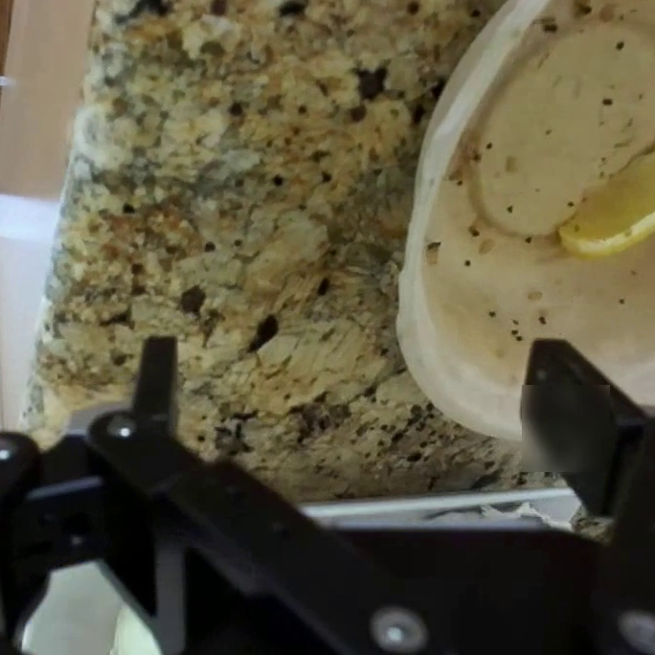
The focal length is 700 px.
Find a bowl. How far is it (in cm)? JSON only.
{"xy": [640, 59], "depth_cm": 26.2}
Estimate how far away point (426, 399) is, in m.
0.326
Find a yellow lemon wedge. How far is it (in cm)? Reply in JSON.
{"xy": [636, 201], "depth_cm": 28.1}
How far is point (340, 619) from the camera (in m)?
0.070
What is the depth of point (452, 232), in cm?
27.7
